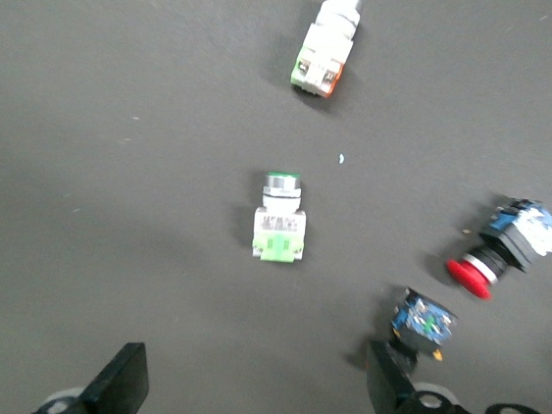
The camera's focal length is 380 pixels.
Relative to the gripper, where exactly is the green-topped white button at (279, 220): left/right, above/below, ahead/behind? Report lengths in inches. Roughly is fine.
right: 0 inches, then up: 2 inches, then forward: 4 inches

